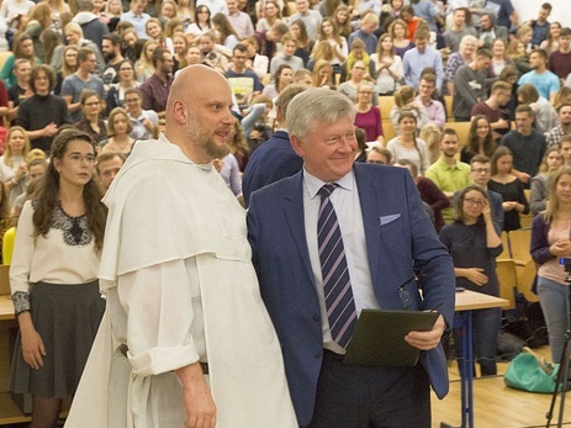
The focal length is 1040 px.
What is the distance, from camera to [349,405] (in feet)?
9.94

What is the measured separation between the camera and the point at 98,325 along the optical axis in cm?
448

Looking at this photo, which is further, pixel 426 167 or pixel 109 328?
pixel 426 167

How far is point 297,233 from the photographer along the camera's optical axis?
9.95 feet

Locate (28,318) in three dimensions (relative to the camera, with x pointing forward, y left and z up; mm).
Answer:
(4376, 1083, -442)

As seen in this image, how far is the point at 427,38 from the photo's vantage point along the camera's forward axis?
12.7m

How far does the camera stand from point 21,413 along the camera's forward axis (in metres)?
5.16

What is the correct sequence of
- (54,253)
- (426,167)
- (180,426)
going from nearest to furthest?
(180,426) < (54,253) < (426,167)

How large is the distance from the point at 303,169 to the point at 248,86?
320 inches

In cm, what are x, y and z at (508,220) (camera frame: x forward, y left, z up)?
(858, -184, -5)

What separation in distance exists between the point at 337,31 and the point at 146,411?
1142 centimetres

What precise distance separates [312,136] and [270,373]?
2.29 feet

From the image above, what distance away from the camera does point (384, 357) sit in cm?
295

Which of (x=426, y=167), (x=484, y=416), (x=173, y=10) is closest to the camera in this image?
(x=484, y=416)

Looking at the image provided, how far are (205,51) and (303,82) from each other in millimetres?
2043

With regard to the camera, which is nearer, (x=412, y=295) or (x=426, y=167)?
(x=412, y=295)

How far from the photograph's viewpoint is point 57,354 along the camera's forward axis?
442 centimetres

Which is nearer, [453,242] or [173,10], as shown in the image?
[453,242]

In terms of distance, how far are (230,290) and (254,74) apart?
8857 millimetres

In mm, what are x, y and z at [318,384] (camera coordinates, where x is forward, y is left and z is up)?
(3058, -98, -500)

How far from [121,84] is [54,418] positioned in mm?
6361

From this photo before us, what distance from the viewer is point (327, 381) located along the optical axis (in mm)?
3050

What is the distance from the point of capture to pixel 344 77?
12460mm
